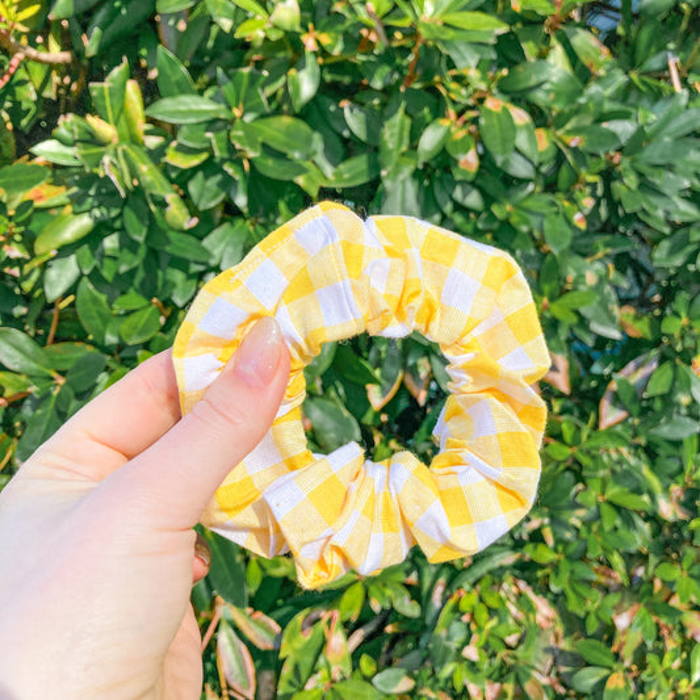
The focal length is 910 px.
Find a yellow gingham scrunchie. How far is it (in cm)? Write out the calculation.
Location: (381, 302)
Endpoints: (350, 210), (397, 562)
Span in the image = √((397 - 350)² + (562 - 210)²) = 355 px
True span ≈ 10.3 cm
Distance = focal length · true span / span in the image = 910 · 10.3 / 355 = 26.4 cm
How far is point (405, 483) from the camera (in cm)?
26.8
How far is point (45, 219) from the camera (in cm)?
30.2
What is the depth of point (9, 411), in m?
0.33
